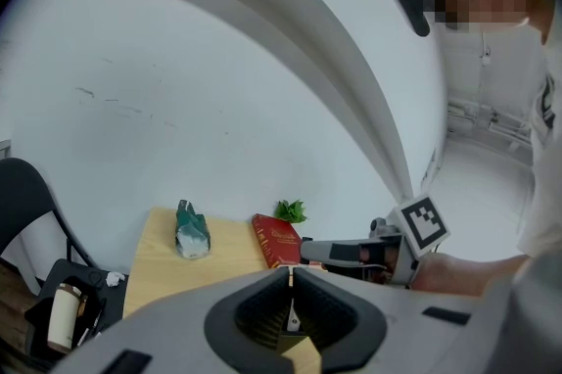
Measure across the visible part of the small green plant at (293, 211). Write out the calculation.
Physical size: about 14.5 cm
Endpoints: (275, 211), (304, 211)
Size in pixels = 304 - 275 = 29 px
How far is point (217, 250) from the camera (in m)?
0.375
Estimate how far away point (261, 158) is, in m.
0.526
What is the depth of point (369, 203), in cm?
119.9
